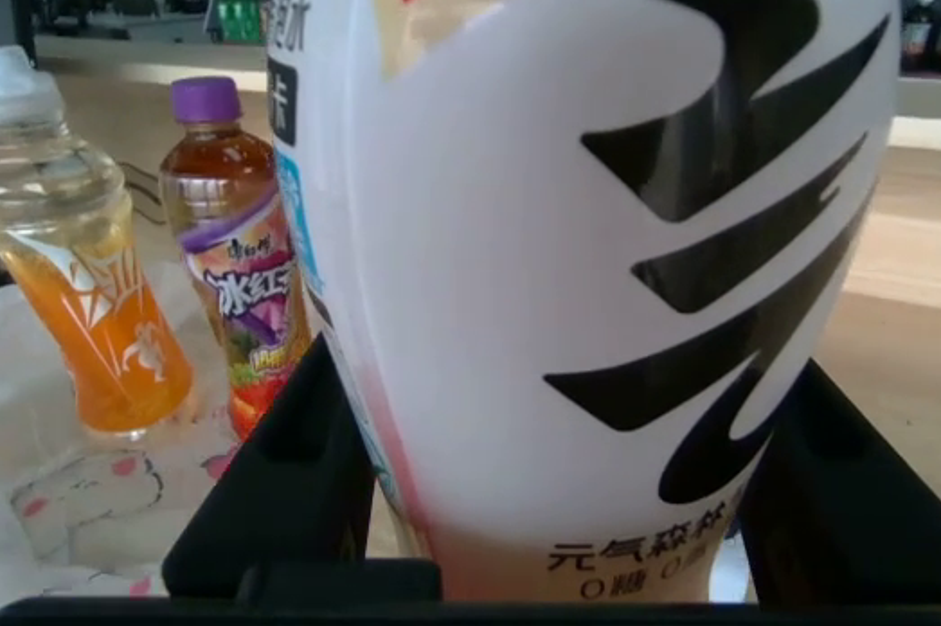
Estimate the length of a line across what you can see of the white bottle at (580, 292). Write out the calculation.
True size ≈ 6.2 cm
Opposite edges: (313, 292), (837, 292)
Apparent size = 837 − 313 = 524 px
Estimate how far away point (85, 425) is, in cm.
36.2
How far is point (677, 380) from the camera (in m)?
0.07
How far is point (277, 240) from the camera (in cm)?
30.3
